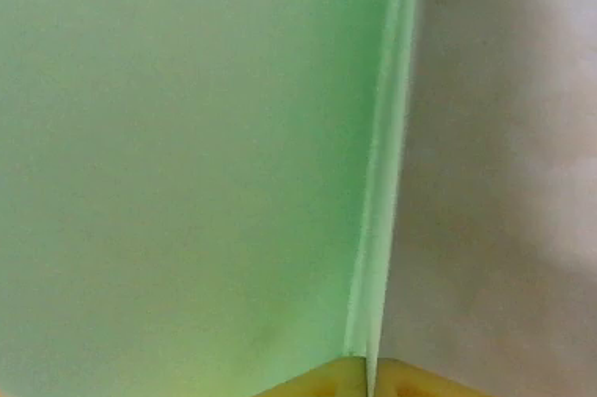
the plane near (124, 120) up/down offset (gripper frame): up 0.038 metres
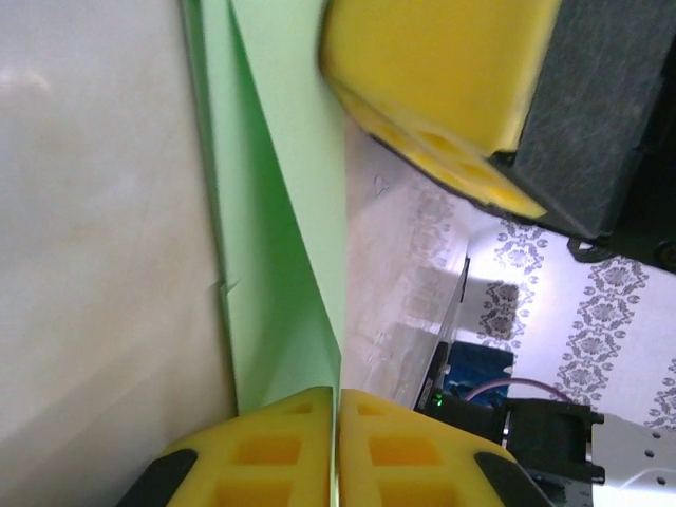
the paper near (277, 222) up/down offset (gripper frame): up 0.044 metres
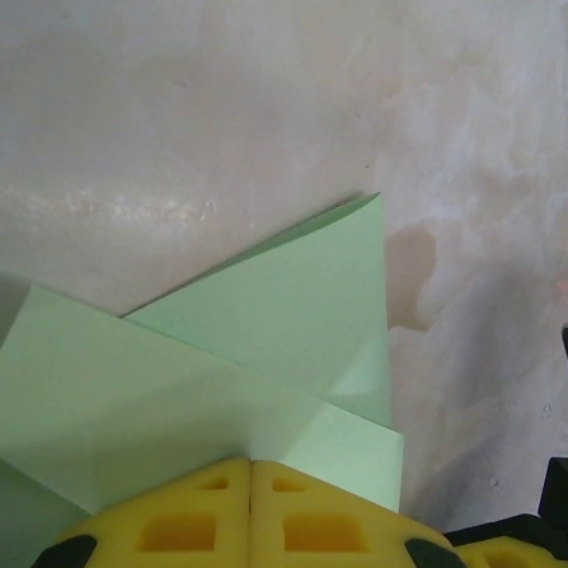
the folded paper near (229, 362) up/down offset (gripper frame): up 0.026 metres
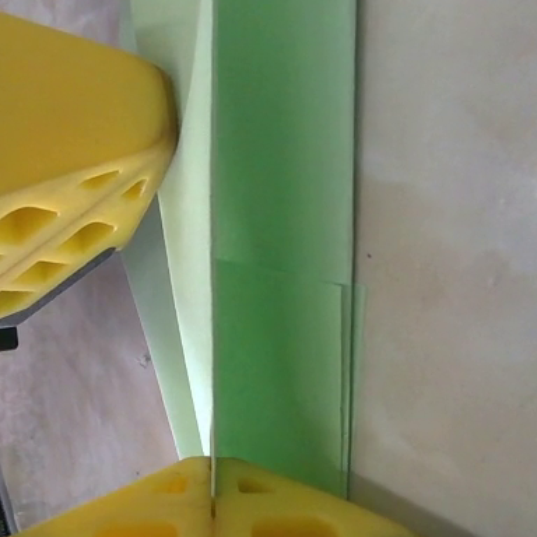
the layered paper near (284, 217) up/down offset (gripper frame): up 0.043 metres
